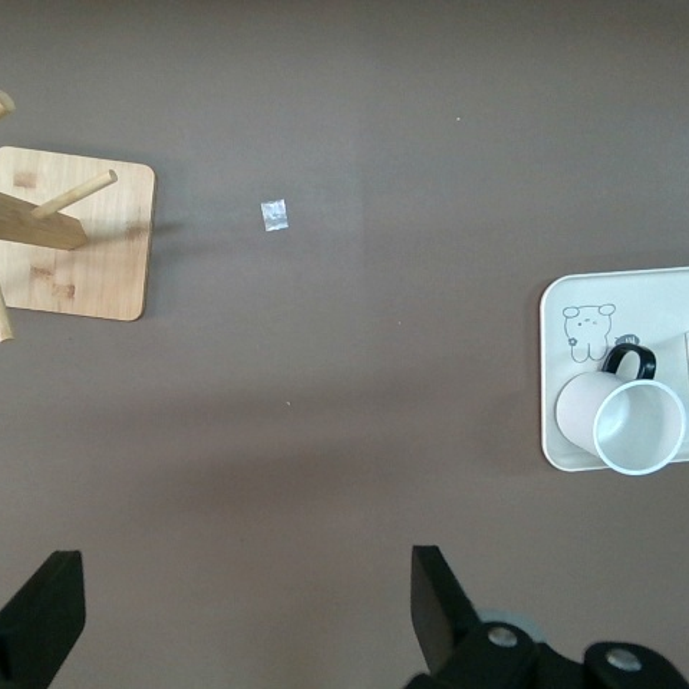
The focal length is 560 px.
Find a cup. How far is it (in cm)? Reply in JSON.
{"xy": [627, 422], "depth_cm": 62.1}
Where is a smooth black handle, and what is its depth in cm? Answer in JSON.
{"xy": [646, 358], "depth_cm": 55.0}
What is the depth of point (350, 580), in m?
0.632
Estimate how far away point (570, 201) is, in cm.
59.2
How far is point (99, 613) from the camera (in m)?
0.623
